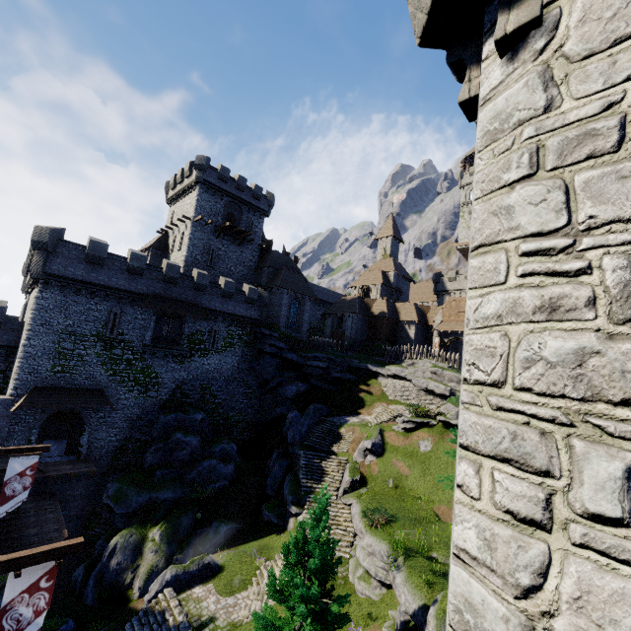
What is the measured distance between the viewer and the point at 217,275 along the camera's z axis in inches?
1569

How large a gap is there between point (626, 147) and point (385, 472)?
2638 centimetres

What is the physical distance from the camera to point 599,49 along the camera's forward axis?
2.08m

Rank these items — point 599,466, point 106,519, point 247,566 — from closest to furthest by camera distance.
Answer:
1. point 599,466
2. point 247,566
3. point 106,519

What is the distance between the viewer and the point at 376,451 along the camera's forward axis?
86.1 feet

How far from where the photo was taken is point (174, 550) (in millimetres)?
22156

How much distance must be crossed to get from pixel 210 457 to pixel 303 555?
18696 millimetres

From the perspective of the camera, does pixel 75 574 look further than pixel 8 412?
No

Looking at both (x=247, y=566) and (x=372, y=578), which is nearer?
(x=372, y=578)

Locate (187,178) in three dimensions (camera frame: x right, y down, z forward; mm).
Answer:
(-16263, -17394, 40188)

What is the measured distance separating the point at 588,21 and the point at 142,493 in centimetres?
3084

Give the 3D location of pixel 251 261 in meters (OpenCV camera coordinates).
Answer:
(-8.75, -7.39, 43.41)

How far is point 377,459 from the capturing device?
85.2 feet

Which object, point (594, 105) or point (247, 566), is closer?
point (594, 105)

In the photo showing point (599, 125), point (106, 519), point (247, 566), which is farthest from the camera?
point (106, 519)

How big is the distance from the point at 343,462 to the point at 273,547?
8.06m

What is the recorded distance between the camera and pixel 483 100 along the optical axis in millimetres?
2768

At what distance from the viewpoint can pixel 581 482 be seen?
1747mm

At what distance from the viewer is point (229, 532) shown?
24.8 m

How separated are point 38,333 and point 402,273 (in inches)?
1905

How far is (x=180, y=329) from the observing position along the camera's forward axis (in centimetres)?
3148

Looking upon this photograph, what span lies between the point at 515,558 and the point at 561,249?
6.28 feet

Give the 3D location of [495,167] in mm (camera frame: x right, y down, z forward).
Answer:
(1438, -1186, 2521)
